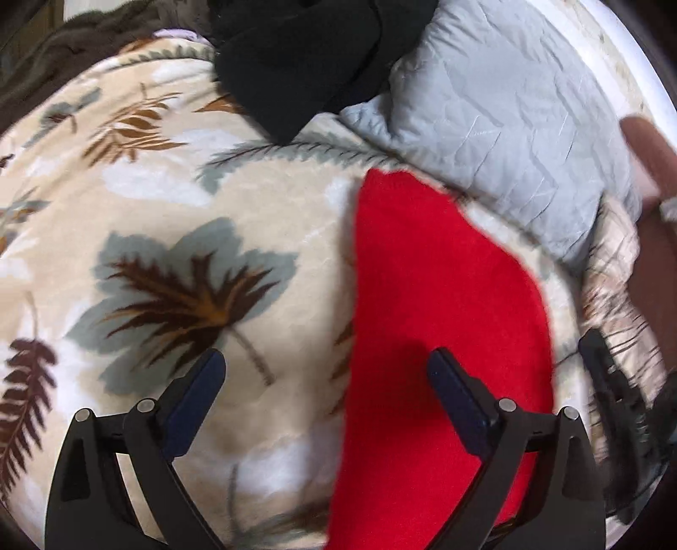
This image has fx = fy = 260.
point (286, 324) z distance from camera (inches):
6.5
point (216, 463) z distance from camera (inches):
4.4
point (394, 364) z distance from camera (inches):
4.8
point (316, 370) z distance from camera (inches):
6.2
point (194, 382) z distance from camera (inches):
3.2
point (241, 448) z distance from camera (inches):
4.8
